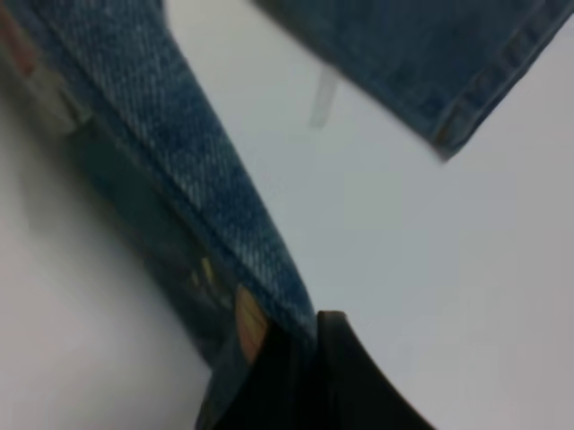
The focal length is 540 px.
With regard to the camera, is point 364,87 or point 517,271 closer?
point 364,87

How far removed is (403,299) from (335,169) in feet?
0.329

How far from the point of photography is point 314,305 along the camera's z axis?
12.33 inches

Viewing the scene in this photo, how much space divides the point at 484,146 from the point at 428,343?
0.131 m

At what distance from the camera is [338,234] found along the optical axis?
30.6 cm

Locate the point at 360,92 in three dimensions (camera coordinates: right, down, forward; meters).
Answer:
(0.037, -0.065, 0.286)

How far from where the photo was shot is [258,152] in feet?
0.895

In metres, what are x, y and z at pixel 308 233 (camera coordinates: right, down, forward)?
(0.011, 0.009, 0.298)

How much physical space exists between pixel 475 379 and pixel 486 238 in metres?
0.106

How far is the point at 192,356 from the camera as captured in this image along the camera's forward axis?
290mm

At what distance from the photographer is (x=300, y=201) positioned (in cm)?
29.0

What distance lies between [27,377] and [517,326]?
314mm

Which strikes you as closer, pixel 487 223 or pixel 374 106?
pixel 374 106

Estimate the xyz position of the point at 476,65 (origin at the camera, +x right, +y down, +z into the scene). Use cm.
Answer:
(10.4, -8.4, 30.6)

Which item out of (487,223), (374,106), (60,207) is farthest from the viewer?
(487,223)

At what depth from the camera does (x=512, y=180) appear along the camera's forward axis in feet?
1.142

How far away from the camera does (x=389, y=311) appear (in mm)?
338

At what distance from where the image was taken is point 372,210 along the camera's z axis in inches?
12.23

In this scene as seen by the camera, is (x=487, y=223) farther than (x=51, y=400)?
Yes

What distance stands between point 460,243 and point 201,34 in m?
0.203

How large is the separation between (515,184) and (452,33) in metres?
0.111

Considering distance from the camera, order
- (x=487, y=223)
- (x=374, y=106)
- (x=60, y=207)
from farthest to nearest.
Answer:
(x=487, y=223) → (x=374, y=106) → (x=60, y=207)

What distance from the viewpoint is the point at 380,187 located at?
308 millimetres
